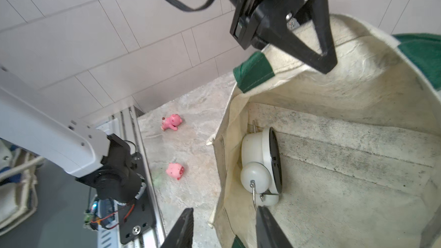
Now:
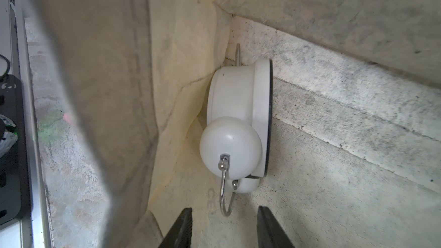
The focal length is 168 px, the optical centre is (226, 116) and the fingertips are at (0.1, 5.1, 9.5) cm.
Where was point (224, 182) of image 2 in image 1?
[254, 195]
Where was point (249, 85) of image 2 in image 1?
[259, 144]
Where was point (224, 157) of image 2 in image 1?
[252, 181]
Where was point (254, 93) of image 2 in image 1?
[262, 148]
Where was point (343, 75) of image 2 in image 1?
[320, 125]
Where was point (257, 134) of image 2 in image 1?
[267, 169]
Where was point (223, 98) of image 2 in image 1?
[248, 152]
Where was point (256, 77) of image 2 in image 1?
[262, 139]
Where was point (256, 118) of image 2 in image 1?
[265, 161]
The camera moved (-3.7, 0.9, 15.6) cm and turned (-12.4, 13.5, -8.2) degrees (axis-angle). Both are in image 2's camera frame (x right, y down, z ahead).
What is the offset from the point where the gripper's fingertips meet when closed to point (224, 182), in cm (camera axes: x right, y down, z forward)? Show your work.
In image 1: (254, 195)
Lens distortion: small, but non-square pixels can throw off triangulation
Depth by eye ≈ 14.3 cm
Right of the camera ≈ -0.2 cm
Down from the camera ≈ 5.2 cm
Offset = (right, down, depth) - fingertips = (-0.2, 5.2, 14.3) - (0.1, 5.1, 9.5) = (-0.3, 0.1, 4.8) cm
Between the fingers? no
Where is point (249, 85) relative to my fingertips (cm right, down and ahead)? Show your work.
In image 1: (259, 144)
Lens distortion: small
Corrected for the turn = (259, 144) rotated by (12.4, -13.5, 8.2) degrees = (217, 109)
Shift in x = 217 - 249 = -32 px
Pixels from centre = 217 - 226 = -9 px
Depth = (focal length * move right - pixels from centre * move ahead) / shift = (168 * (-3.7) - (-9) * 15.6) / (-32) = (-621.6 - (-140.4)) / (-32) = -481.2 / (-32) = 15.0 cm
Right of the camera = (x - centre x) * depth / focal length = (249 - 226) * 15.0 / 168 = 2.1 cm
Down from the camera = (y - centre y) * depth / focal length = (85 - 116) * 15.0 / 168 = -2.8 cm
Offset = (right, down, depth) - fingertips = (2.1, -2.8, 15.0) - (0.1, 5.1, 9.5) = (2.0, -7.9, 5.5) cm
Between the fingers? no
